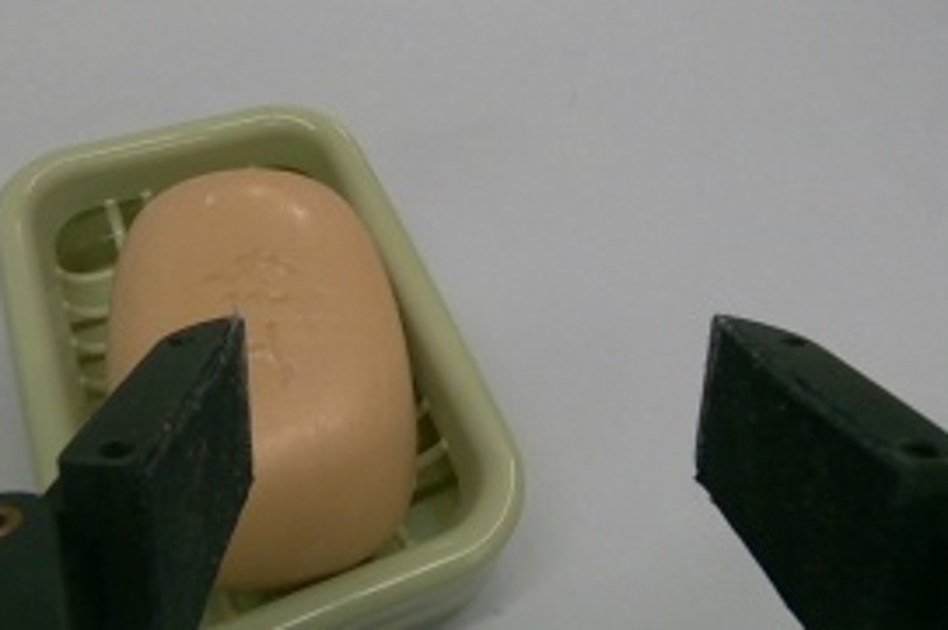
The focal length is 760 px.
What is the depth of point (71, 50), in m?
0.23
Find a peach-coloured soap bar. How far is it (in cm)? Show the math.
Pixel: (250, 246)
Endpoints: (198, 181), (329, 573)
Apparent size = √((329 - 198)² + (573 - 181)²) = 413 px
Physical size ≈ 8.3 cm
Depth = focal length · physical size / apparent size = 760 · 8.3 / 413 = 15.3 cm
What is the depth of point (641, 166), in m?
0.23
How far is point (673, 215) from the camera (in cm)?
22.3
